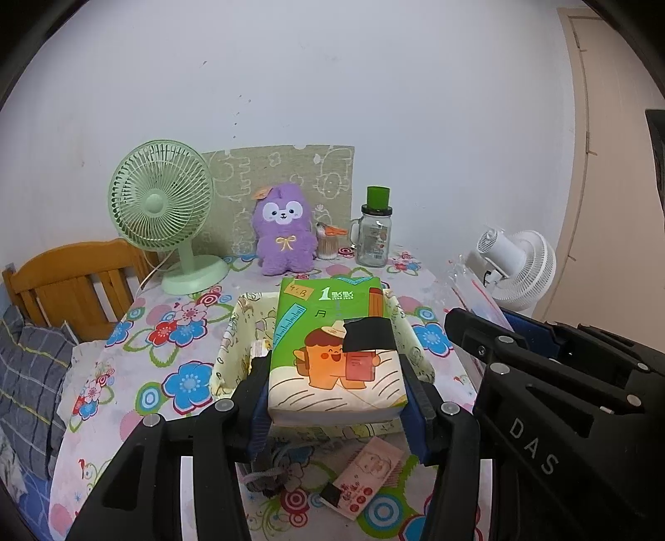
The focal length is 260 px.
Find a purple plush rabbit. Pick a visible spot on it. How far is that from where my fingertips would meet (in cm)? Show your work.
Where the fingertips would meet: pixel (334, 357), depth ≈ 13.1 cm
Purple plush rabbit: pixel (282, 217), depth ≈ 55.2 cm
Forward = object depth - fingertip depth = 55.2 - 13.1 = 42.1 cm
Right of the fingertips ≈ -11.7 cm
Down from the fingertips ≈ -20.1 cm
Straight-line distance = √(forward² + right² + down²) = √(42.1² + (-11.7)² + (-20.1)²) = 48.1 cm
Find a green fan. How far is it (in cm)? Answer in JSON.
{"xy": [160, 190], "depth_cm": 34.3}
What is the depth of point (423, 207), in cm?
71.9
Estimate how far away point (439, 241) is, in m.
0.790
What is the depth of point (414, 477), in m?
0.204
